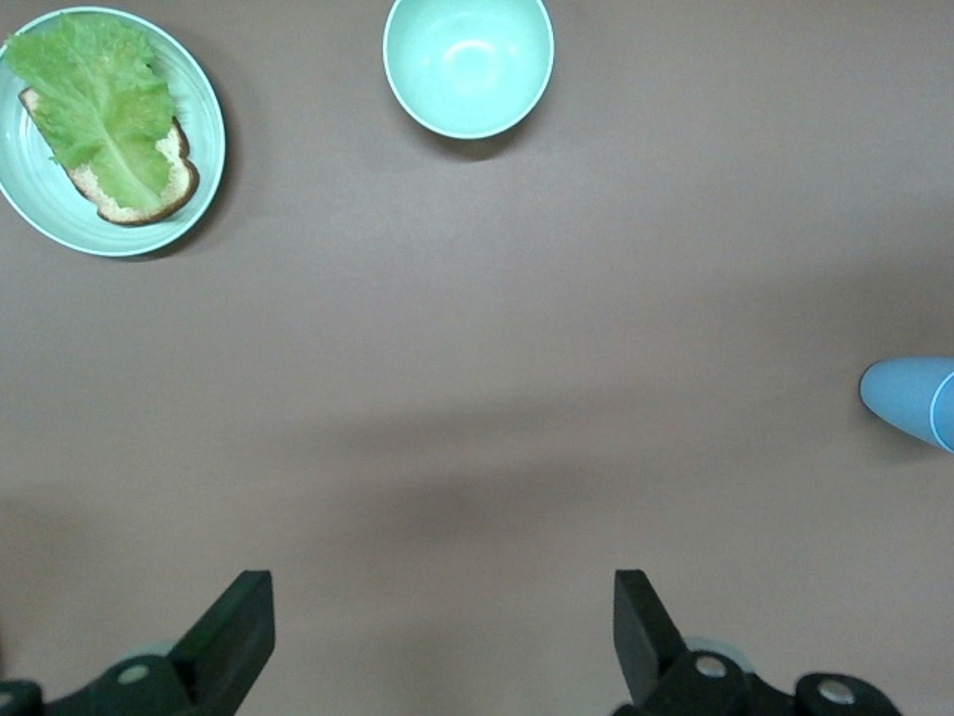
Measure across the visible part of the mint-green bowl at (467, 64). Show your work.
Real span ≈ 13.1 cm
Edges: (385, 70), (552, 70)
Span in pixels = 552 - 385 = 167 px
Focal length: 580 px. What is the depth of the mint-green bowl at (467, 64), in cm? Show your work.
Depth = focal length · real span / span in pixels = 580 · 13.1 / 167 = 45.5 cm
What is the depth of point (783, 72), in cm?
49.8
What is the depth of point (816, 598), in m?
0.578
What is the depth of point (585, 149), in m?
0.505
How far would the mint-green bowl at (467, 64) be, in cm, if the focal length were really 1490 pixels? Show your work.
Depth = focal length · real span / span in pixels = 1490 · 13.1 / 167 = 116.9 cm
